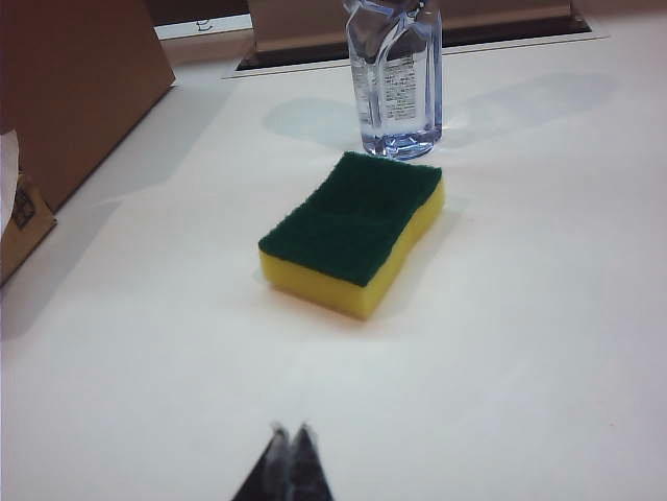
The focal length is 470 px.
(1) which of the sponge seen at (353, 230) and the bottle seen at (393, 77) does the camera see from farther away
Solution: The bottle is further.
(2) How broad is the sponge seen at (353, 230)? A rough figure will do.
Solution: 7 cm
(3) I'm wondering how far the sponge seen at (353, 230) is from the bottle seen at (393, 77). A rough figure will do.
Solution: Estimated: 12 cm.
